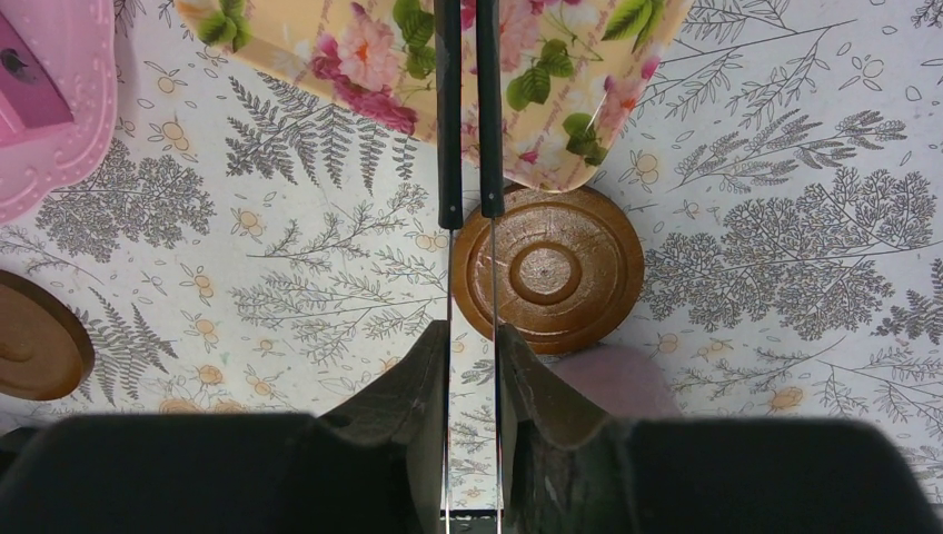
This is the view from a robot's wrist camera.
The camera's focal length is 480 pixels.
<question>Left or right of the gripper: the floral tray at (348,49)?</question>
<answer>left</answer>
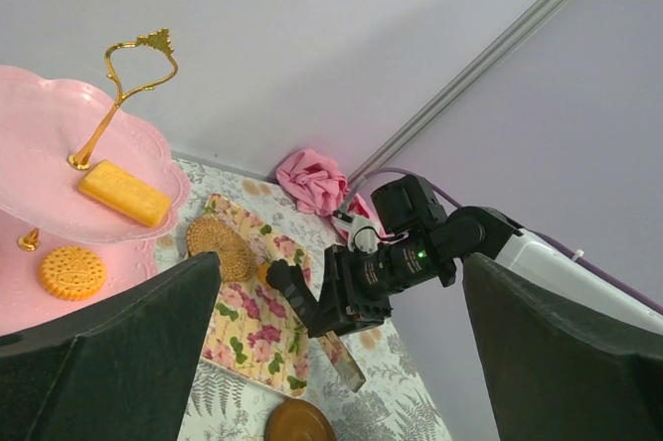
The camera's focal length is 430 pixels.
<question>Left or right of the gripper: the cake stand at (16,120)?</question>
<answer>left</answer>
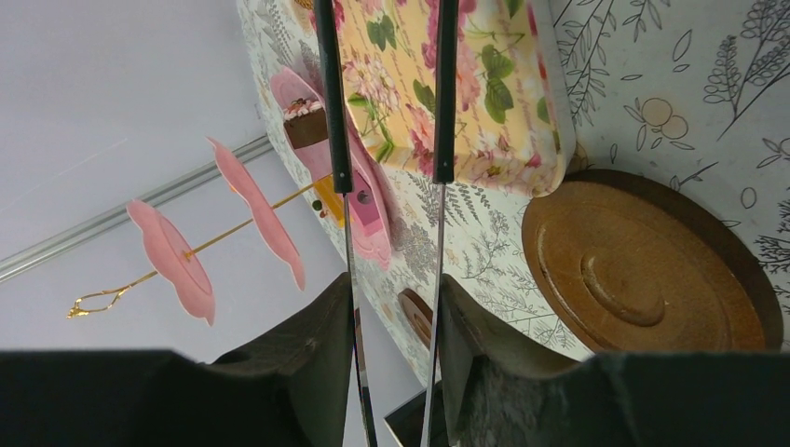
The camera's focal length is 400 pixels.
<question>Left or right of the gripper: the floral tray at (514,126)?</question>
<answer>right</answer>
